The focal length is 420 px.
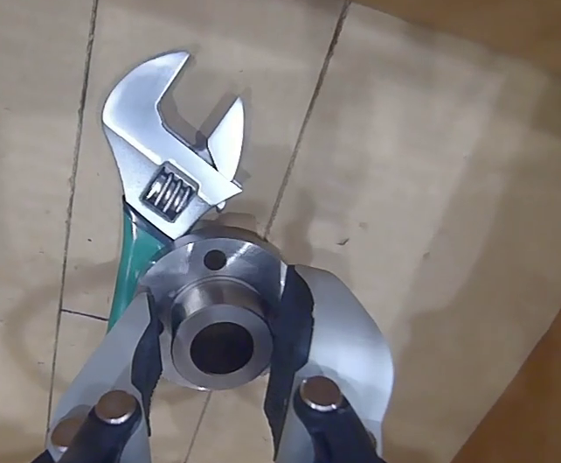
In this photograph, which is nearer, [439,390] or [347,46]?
[347,46]

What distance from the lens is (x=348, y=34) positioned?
12.1cm

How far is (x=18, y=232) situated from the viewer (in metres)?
0.125

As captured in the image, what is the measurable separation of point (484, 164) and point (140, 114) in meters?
0.103

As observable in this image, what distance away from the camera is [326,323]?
0.099m

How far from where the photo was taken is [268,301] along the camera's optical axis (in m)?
0.120

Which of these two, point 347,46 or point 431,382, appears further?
point 431,382

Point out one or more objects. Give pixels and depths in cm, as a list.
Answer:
- steel flanged sleeve (213, 266): 12.0 cm
- adjustable wrench (168, 146): 11.8 cm

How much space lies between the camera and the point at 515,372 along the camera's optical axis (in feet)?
0.544

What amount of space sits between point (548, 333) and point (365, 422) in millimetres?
109

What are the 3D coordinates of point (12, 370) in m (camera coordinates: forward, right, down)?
(0.139, -0.101, 0.051)

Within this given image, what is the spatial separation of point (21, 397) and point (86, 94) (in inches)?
4.51

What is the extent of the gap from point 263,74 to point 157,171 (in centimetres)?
3.9

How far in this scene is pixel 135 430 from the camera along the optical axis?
7.5 centimetres

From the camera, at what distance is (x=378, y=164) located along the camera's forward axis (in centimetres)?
13.3

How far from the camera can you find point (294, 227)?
0.136 metres

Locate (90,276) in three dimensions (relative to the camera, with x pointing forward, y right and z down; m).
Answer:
(0.133, -0.064, 0.014)

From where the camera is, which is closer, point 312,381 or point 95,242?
point 312,381
